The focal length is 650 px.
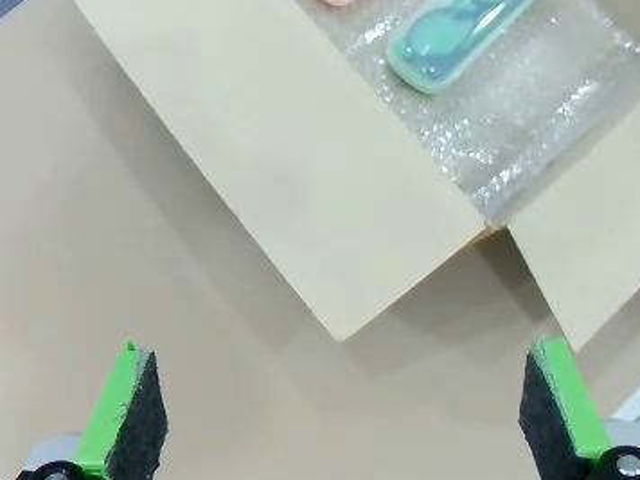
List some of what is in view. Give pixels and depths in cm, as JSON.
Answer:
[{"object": "cardboard box", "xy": [265, 153], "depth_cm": 43.8}, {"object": "counter", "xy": [13, 245], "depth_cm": 49.0}]

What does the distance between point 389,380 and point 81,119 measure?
322 millimetres

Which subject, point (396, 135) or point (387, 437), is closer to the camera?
point (396, 135)

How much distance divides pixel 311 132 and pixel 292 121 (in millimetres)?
16

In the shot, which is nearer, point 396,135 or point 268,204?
point 396,135

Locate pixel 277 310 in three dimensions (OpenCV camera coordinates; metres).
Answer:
(-0.032, 0.053, 0.491)

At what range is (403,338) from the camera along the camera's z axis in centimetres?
49.1

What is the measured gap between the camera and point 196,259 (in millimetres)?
494

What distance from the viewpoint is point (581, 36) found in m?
0.520

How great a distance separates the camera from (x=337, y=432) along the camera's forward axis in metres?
0.479

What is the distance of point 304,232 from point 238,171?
0.063 m

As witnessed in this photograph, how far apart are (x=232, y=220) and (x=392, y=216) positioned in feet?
0.455

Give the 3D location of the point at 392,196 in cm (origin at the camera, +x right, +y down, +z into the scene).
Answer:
(4.7, -2.8, 41.8)

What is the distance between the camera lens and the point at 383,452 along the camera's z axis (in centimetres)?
47.8

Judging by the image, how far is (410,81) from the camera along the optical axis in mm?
503

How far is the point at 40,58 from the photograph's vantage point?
51.2 centimetres

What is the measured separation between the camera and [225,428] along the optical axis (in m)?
0.477

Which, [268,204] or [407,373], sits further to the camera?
[407,373]
